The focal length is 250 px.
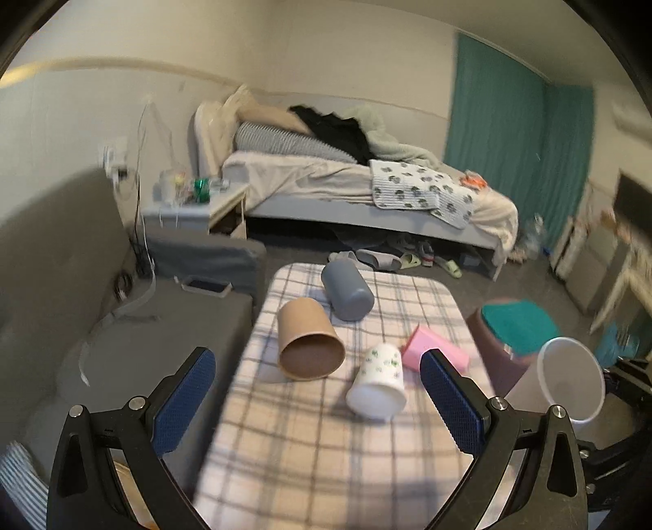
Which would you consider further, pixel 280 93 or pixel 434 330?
pixel 280 93

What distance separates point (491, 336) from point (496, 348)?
0.035 m

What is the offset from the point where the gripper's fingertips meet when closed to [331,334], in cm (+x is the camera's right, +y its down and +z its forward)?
(1.9, 3.0, 16.5)

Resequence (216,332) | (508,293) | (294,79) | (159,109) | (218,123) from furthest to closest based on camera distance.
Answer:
(294,79)
(508,293)
(218,123)
(159,109)
(216,332)

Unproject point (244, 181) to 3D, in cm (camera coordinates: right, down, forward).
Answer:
(-42.6, -58.3, 136.9)

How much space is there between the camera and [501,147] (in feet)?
7.306

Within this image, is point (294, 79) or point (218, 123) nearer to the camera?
point (218, 123)

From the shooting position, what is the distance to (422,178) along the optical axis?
1.325m

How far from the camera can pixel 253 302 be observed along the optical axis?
0.821 m

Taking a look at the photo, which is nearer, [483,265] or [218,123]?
[218,123]

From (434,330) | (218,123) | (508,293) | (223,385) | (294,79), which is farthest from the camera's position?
(294,79)

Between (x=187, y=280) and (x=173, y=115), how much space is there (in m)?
0.918

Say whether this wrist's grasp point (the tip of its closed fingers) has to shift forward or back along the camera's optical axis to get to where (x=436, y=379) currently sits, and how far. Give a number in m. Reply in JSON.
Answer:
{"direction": "back", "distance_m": 0.040}

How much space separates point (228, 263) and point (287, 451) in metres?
0.641

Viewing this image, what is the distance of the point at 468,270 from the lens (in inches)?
64.79

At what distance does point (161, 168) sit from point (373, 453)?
1360mm

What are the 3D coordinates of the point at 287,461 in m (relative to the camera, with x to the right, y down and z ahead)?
(-0.033, 0.205, 0.229)

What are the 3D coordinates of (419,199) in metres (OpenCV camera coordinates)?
(0.596, -0.461, 1.319)

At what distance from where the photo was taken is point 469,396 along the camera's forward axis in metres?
0.069

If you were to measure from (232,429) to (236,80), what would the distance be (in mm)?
2235

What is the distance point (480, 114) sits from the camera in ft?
6.764

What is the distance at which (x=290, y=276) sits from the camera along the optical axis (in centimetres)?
52.9

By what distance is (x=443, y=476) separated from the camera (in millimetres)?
205

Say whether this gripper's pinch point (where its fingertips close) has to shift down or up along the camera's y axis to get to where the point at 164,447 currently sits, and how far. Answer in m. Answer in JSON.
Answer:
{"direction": "down", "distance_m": 0.019}

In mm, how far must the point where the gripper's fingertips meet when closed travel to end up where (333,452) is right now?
202

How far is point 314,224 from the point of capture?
1.889 meters

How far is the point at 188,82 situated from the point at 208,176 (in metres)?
0.622
